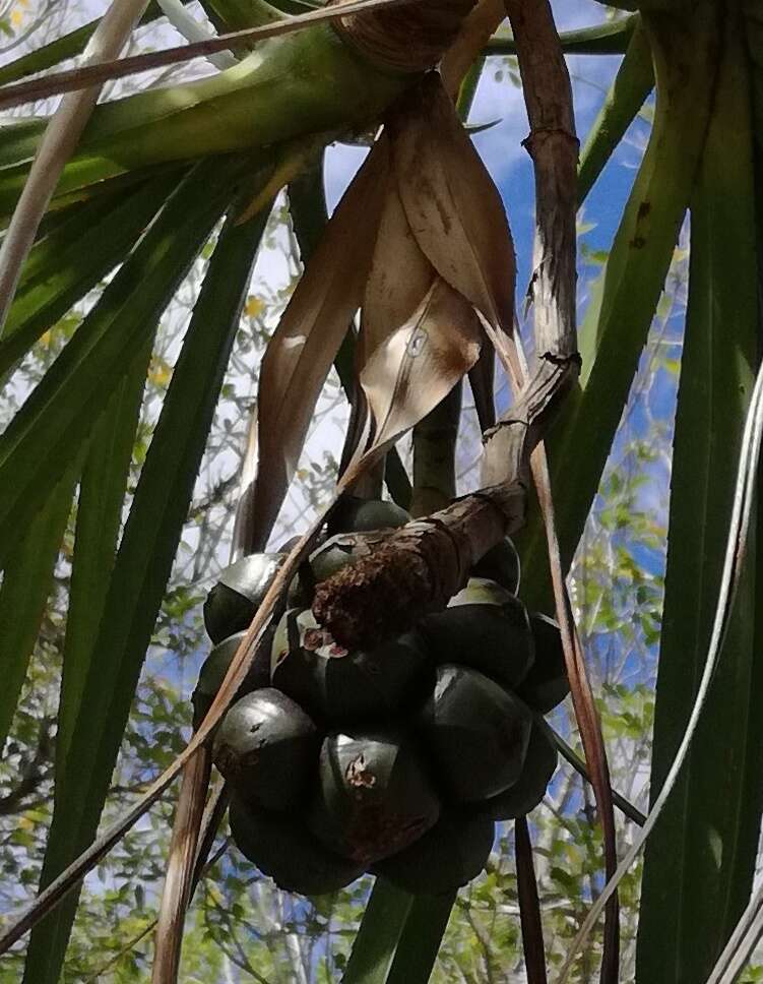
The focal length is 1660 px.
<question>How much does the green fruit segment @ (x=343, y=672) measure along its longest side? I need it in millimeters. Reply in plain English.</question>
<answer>58mm.</answer>
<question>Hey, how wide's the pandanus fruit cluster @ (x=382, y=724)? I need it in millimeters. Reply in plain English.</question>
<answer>Approximately 154mm.</answer>
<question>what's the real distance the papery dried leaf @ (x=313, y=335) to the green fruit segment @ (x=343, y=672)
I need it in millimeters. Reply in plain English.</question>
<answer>Roughly 262mm.</answer>
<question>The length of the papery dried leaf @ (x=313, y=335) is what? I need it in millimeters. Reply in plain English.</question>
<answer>Probably 220mm.</answer>
